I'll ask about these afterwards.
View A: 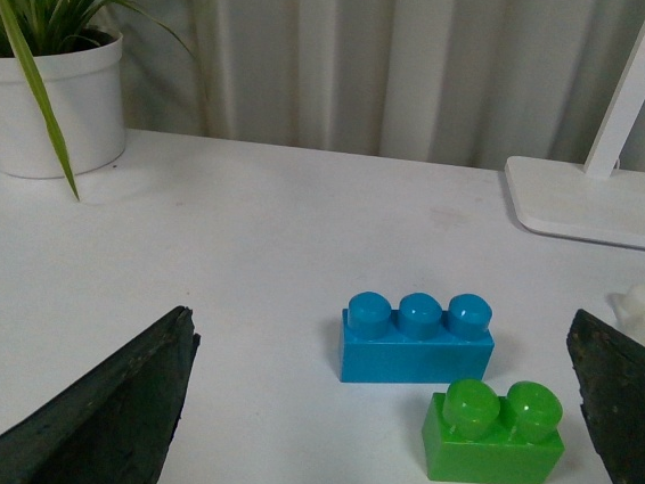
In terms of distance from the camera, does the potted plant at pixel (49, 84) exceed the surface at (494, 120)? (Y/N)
N
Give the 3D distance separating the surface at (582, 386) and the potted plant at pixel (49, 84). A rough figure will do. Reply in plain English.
approx 51 cm
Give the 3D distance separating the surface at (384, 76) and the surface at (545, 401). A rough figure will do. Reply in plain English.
I get 53 cm.
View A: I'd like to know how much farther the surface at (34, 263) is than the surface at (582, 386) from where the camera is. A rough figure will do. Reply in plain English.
Just about 30 cm.
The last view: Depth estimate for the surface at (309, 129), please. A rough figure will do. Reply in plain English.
Roughly 67 cm.
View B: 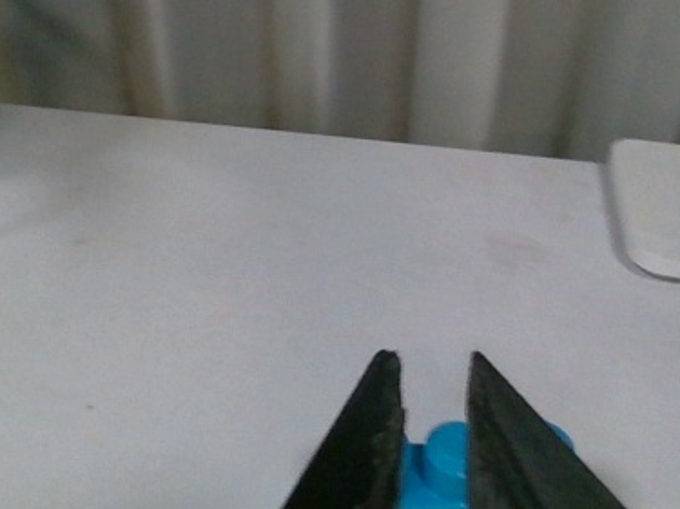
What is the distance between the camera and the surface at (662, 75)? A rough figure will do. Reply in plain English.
I'd estimate 58 cm.
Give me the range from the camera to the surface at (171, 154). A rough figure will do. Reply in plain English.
Approximately 57 cm.
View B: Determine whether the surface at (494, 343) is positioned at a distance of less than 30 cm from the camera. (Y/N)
N
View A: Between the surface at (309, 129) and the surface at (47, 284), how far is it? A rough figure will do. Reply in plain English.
roughly 42 cm
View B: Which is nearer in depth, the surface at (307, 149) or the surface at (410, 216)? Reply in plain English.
The surface at (410, 216) is in front.
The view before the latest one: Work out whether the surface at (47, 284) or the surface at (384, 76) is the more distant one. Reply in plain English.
The surface at (384, 76), by depth.
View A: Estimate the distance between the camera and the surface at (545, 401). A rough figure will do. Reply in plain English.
23 cm.
